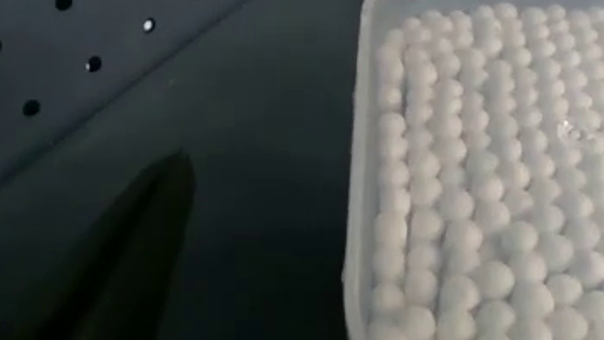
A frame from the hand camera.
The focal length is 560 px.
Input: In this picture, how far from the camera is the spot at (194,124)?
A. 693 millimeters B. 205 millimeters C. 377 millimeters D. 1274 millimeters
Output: B
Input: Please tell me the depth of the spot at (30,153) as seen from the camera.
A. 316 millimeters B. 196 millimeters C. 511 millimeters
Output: B
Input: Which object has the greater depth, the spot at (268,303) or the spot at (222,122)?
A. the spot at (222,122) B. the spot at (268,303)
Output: A
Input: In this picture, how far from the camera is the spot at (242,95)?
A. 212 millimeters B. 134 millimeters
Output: A
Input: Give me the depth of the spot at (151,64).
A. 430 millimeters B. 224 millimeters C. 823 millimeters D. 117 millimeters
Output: B
